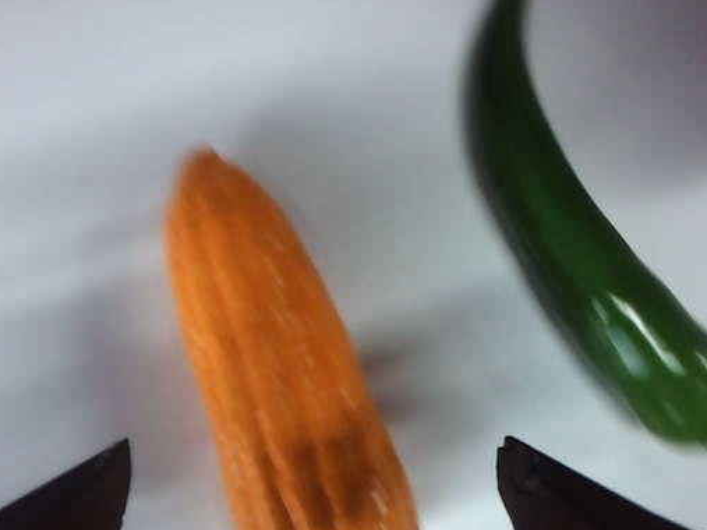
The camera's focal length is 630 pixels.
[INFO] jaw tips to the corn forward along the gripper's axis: 22 millimeters.
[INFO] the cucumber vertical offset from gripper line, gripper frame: 27 millimeters up.
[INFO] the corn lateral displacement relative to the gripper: 7 millimeters to the left.
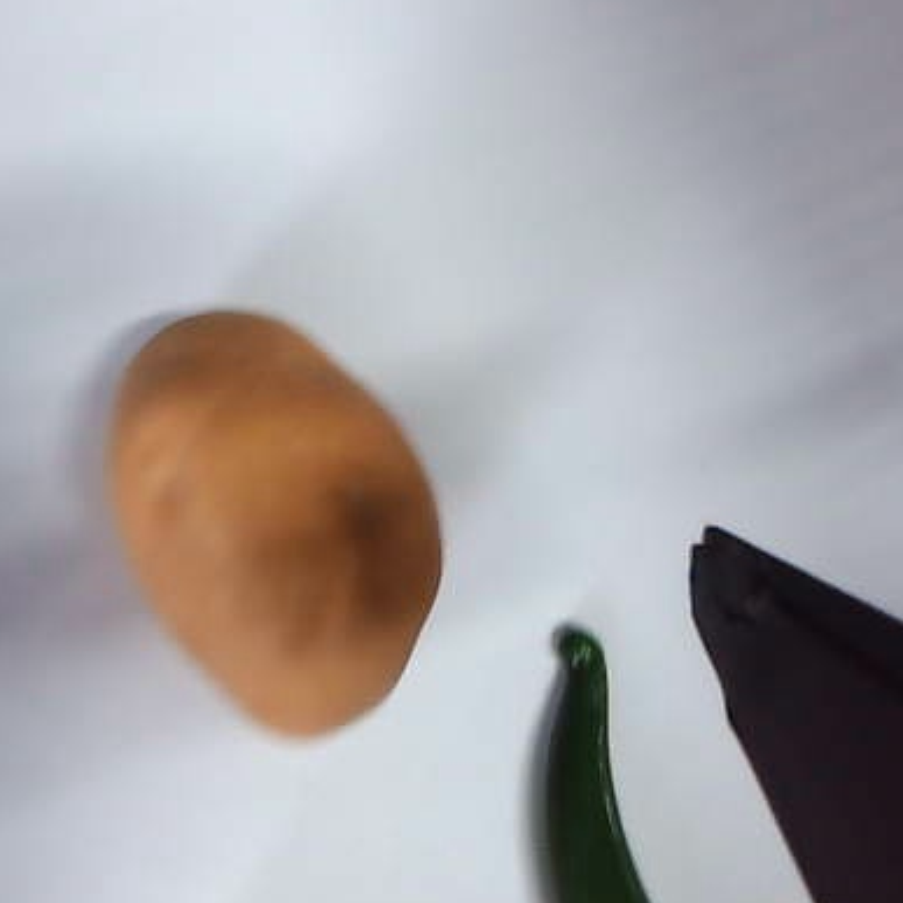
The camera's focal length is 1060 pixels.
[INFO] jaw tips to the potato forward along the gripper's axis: 64 millimeters.
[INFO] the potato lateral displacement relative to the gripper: 13 millimeters to the left.
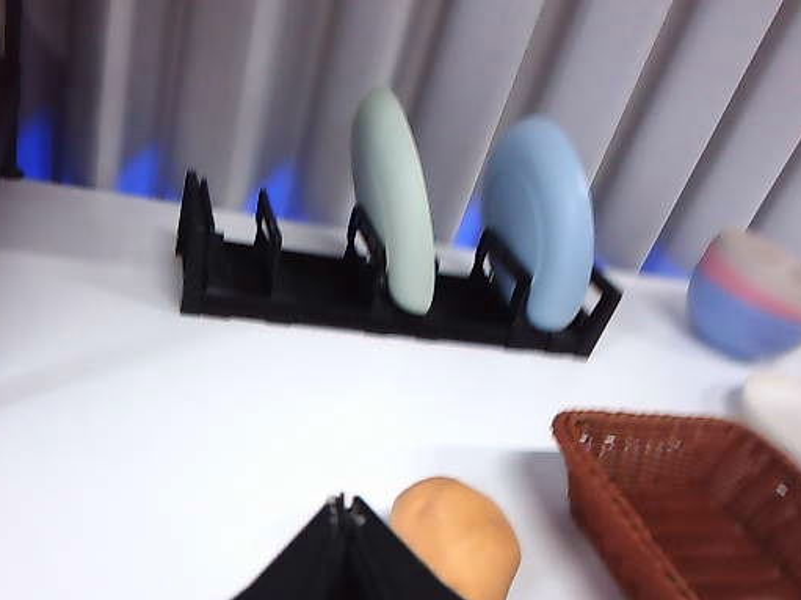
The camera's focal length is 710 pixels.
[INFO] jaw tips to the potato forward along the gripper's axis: 196 millimeters.
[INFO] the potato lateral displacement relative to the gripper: 58 millimeters to the right.
